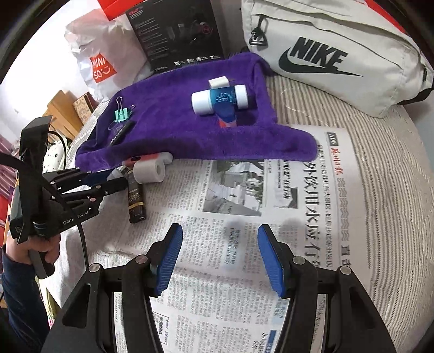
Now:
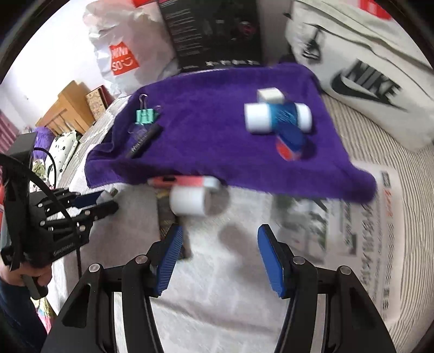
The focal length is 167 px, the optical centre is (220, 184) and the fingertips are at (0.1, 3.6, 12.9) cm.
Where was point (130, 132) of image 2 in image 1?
[110, 129]
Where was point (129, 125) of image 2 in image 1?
[109, 123]
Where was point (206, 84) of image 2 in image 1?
[171, 81]
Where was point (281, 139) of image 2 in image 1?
[218, 116]
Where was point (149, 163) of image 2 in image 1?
[123, 150]
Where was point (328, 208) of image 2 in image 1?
[265, 167]
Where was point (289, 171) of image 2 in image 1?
[223, 139]
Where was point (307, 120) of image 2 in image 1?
[245, 97]
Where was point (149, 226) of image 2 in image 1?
[122, 197]
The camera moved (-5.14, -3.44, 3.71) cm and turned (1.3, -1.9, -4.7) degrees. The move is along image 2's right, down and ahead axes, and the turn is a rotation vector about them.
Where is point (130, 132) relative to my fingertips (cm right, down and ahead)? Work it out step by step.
Match in image 1: (110, 129)
Lens distortion: too large to triangulate
Estimated depth ~ 25.8 cm
Right of the camera ~ -16.2 cm
Down from the camera ~ -9.3 cm
From the fingertips = (right, down, depth) - fingertips = (-16.2, -9.3, 25.8) - (0.1, 3.6, 12.9) = (-16.3, -12.9, 12.9) cm
Between the fingers? no
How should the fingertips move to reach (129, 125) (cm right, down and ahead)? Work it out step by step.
Match in image 1: (109, 123)
Lens distortion: too large to triangulate
Estimated depth ~ 25.9 cm
Right of the camera ~ -16.6 cm
Down from the camera ~ -10.9 cm
From the fingertips = (right, down, depth) - fingertips = (-16.6, -10.9, 25.9) - (0.1, 3.6, 12.9) = (-16.7, -14.5, 13.0) cm
Between the fingers? no
